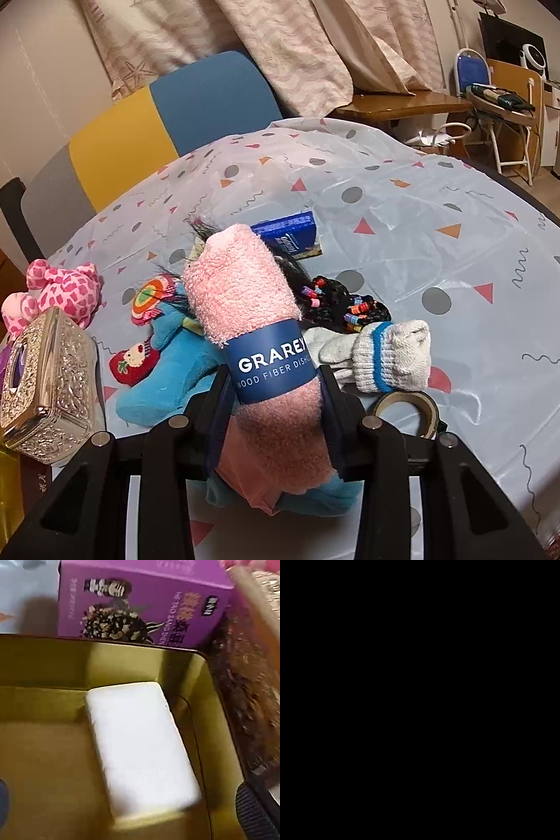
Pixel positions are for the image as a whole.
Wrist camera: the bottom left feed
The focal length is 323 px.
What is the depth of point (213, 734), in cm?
20.3
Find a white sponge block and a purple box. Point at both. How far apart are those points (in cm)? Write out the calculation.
White sponge block: pixel (138, 745), depth ≈ 20.7 cm
Purple box: pixel (141, 597), depth ≈ 20.9 cm
Offset across the image ≈ 9.7 cm
Depth offset = 20.9 − 20.7 = 0.2 cm
Straight-line distance = √(offset across the image² + depth offset²) = √(9.7² + 0.2²) = 9.7 cm
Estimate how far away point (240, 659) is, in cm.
20.7
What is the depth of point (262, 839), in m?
0.08
